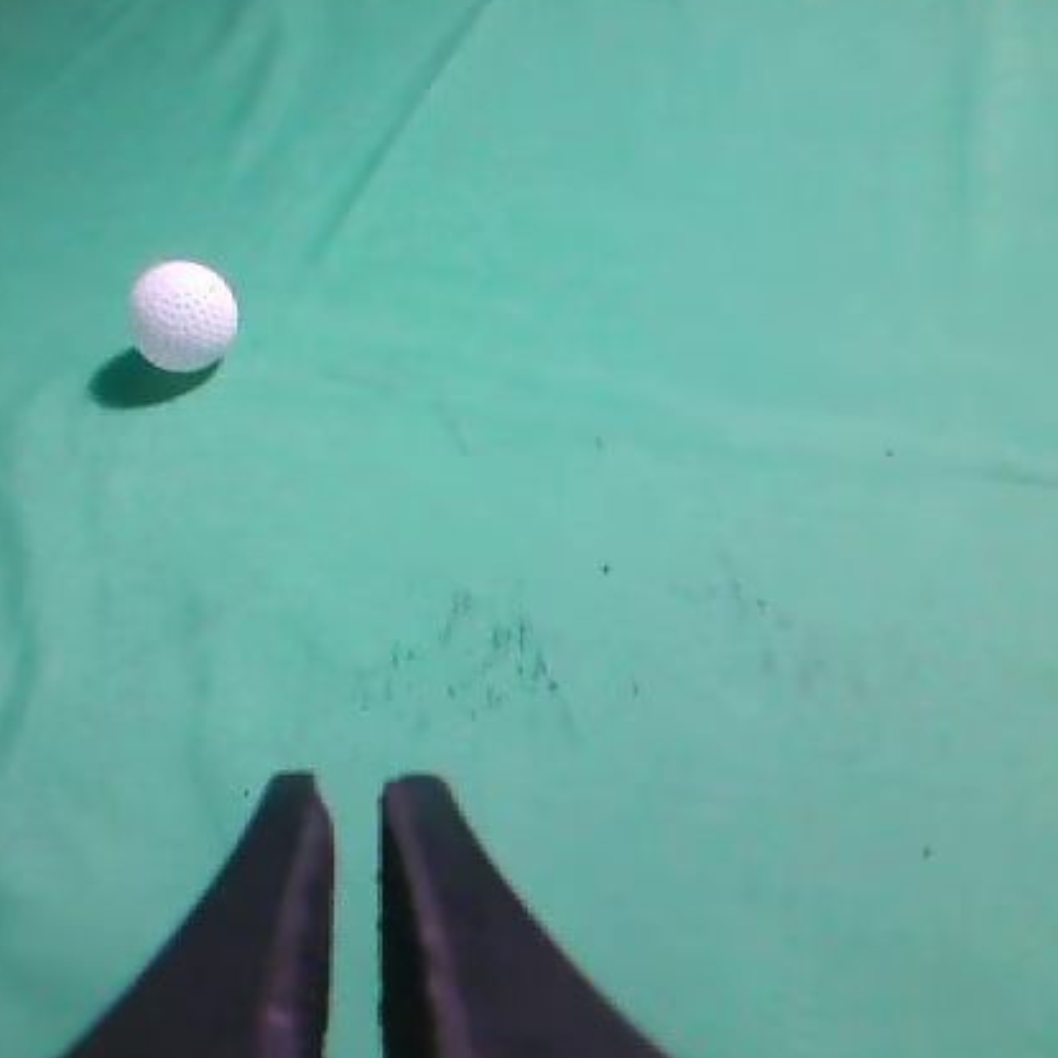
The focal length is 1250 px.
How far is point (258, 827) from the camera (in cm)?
10.2
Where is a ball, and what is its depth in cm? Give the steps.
Location: (182, 297)
Endpoints: (186, 261), (186, 370)
Apparent size = 370 − 261 = 109 px
Physical size ≈ 4.0 cm
Depth = focal length × physical size / apparent size = 1250 × 4.0 / 109 = 45.9 cm
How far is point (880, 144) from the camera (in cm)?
49.8
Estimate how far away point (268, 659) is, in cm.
37.4
